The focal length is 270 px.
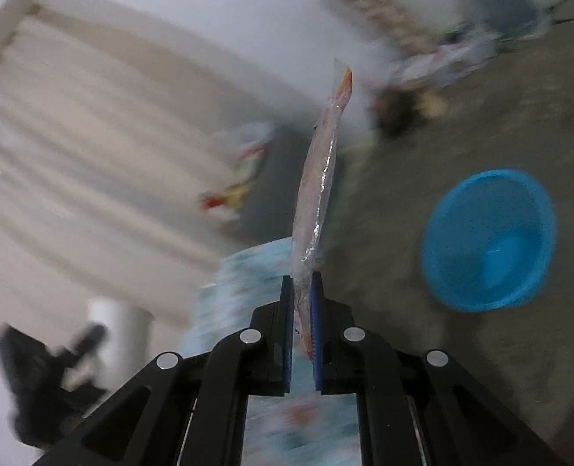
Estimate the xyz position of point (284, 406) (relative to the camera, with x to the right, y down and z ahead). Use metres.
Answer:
(-0.005, 0.189, 0.252)

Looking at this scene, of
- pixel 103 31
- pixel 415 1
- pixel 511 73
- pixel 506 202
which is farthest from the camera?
pixel 103 31

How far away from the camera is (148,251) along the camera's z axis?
3.952ft

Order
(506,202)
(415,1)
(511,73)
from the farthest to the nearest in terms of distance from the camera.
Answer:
(415,1) → (511,73) → (506,202)

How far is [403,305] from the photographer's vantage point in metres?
0.70

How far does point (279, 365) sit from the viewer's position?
70mm

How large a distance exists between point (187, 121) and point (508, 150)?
56.60 inches

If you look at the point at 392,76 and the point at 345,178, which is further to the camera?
the point at 345,178

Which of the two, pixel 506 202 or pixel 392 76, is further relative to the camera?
pixel 392 76

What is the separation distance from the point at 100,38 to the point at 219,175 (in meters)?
1.18

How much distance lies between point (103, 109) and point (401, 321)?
1.66 m

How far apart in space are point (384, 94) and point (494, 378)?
1117 millimetres

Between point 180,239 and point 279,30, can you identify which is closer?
point 279,30

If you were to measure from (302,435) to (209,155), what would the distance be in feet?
4.55

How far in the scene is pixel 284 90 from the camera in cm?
113.1

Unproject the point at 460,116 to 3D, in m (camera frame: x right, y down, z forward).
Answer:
(0.601, -0.400, 0.734)

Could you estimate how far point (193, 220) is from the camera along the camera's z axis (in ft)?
4.12

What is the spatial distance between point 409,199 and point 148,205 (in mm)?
1145

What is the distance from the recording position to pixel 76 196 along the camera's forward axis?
104.5 centimetres

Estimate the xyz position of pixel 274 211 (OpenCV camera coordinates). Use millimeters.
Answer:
(-56, -92, 1171)

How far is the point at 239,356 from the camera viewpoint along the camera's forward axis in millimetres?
69

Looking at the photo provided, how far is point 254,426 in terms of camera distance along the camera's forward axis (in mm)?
237

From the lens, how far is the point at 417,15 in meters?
0.83
